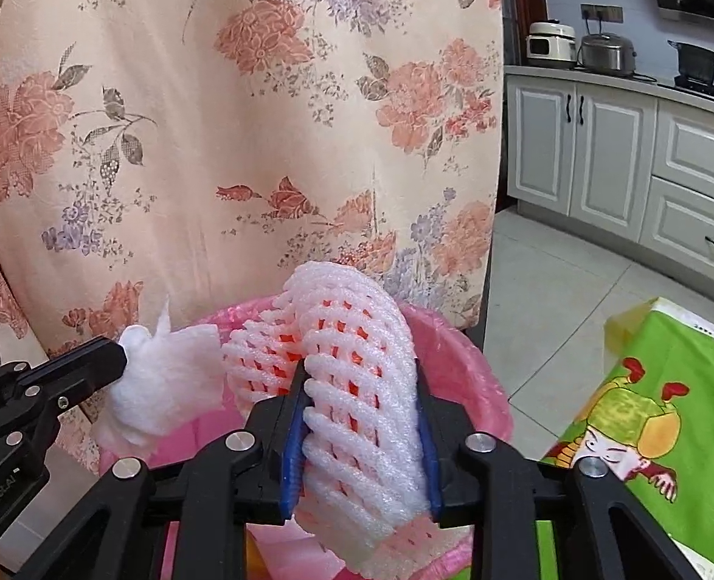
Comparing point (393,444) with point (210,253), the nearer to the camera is point (393,444).
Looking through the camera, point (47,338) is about 25 cm away.
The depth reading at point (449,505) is 6 cm.
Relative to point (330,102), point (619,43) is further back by 80 cm.
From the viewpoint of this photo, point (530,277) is 141 cm away.
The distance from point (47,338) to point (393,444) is 33 cm.
